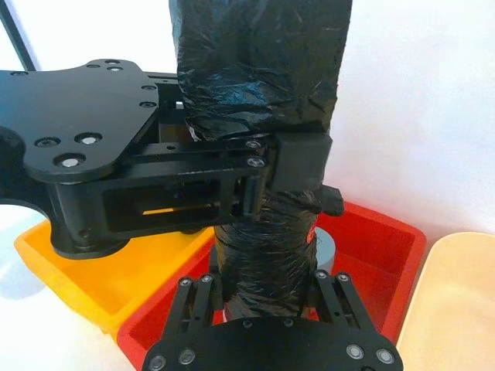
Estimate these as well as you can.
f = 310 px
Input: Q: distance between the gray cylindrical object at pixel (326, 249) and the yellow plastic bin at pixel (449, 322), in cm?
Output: 15.2
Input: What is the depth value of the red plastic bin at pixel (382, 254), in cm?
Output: 33.5
